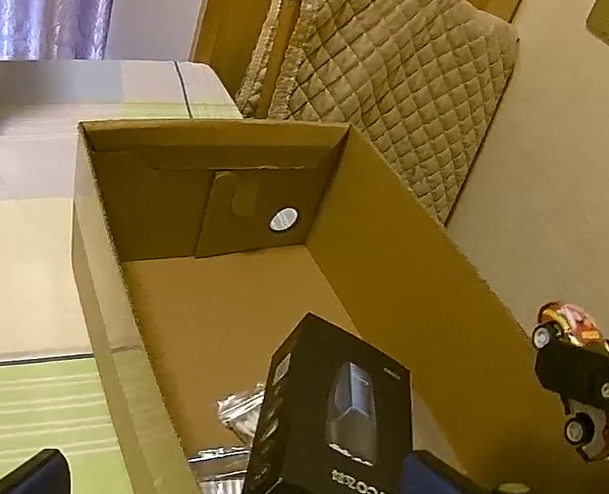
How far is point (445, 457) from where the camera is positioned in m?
0.36

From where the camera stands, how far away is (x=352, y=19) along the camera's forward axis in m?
0.72

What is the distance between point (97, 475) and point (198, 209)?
0.21 m

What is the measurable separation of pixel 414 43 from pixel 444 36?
5.4 centimetres

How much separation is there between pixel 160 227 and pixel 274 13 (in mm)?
411

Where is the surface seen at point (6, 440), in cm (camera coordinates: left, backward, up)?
(17.9, -30.1, -11.4)

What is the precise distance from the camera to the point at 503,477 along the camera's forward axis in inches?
12.98

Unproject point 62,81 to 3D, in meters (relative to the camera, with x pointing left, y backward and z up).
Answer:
(0.276, -0.618, 0.201)

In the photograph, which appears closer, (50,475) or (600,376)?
(50,475)

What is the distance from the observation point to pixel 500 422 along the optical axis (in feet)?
1.09

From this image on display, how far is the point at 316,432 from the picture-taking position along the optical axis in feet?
0.90

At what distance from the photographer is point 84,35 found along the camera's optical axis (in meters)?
1.40

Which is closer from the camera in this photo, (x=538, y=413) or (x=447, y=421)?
(x=538, y=413)

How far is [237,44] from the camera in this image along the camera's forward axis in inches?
29.48

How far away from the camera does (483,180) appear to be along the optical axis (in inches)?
37.96

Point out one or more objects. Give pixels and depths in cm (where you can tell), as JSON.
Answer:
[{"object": "black FLYCO box", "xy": [331, 439], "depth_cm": 27.5}, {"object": "open cardboard box", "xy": [102, 260]}, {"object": "toy car", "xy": [595, 435], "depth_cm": 18.7}]

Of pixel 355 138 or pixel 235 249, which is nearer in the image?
pixel 355 138

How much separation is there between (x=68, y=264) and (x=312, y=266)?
20.5cm
